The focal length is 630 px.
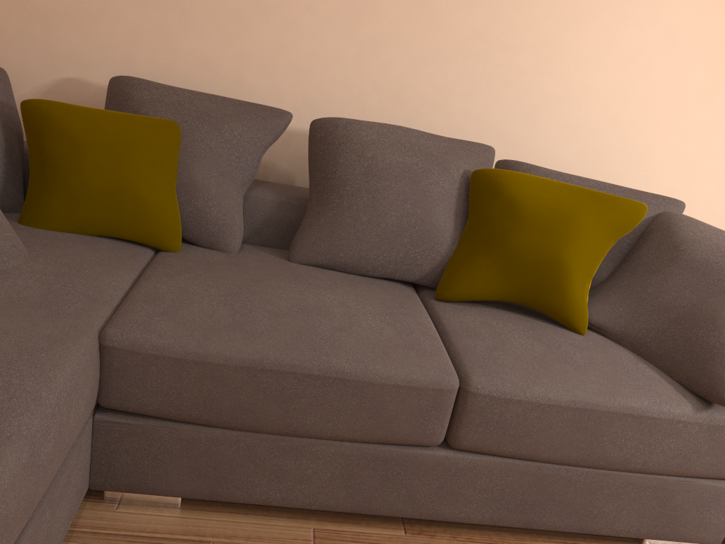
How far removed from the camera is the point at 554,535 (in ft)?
6.75

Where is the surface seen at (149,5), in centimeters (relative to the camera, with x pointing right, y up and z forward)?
(-91, 114, 268)

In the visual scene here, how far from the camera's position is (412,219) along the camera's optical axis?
2.35 meters

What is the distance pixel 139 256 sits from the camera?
220 cm

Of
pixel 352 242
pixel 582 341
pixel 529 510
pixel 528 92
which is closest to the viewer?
pixel 529 510

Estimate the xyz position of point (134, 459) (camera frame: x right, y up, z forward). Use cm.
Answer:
(-64, -52, 176)

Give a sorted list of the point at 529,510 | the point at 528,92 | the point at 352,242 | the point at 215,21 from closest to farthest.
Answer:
1. the point at 529,510
2. the point at 352,242
3. the point at 215,21
4. the point at 528,92

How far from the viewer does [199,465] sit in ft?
5.86

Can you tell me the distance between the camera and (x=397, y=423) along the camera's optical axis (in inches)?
70.6

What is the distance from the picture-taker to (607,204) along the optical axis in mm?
2276

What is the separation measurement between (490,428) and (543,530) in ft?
1.70

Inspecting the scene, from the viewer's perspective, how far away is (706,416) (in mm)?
1895

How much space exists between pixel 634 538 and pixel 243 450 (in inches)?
53.4

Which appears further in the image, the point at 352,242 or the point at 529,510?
the point at 352,242

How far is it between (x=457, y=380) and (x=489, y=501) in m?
0.43

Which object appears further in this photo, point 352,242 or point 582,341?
point 352,242

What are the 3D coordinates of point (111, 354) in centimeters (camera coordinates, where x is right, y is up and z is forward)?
(-66, -22, 164)

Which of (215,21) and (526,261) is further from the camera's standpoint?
(215,21)

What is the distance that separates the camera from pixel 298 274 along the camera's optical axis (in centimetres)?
225

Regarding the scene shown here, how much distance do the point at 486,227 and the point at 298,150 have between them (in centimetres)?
107

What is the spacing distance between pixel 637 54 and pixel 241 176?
1942mm

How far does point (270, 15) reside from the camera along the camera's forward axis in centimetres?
274

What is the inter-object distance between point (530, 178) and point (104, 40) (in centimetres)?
189
